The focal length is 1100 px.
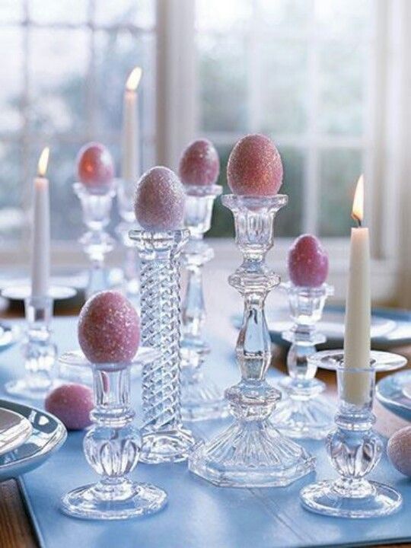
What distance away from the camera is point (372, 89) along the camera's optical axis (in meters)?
4.11

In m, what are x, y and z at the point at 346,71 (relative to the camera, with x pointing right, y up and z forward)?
(0.53, 0.76, 4.12)

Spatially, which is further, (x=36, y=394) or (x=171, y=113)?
(x=171, y=113)

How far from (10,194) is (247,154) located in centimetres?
298

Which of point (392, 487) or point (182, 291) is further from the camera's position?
point (182, 291)

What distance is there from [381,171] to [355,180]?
114 millimetres

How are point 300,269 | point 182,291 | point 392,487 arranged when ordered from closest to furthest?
1. point 392,487
2. point 300,269
3. point 182,291

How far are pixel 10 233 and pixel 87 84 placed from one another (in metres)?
0.59

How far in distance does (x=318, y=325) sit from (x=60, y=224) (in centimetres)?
235

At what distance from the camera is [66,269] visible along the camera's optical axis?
2.37 m

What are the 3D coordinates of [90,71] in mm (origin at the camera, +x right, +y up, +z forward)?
(-400, 709, 3842)

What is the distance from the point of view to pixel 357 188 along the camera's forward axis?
3.14 ft

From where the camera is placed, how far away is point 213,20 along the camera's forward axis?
396 centimetres

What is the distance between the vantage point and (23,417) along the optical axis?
106 cm

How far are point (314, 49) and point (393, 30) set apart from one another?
0.30 metres

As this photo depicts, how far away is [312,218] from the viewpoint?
409 cm

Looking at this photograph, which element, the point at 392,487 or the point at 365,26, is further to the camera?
the point at 365,26

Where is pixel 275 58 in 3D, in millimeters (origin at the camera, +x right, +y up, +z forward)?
(257, 792, 4051)

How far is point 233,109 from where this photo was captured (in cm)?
404

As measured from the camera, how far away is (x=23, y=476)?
3.34 feet

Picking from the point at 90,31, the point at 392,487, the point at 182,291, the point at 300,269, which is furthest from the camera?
the point at 90,31

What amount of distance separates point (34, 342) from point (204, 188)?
33cm

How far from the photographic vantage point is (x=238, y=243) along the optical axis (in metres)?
1.02
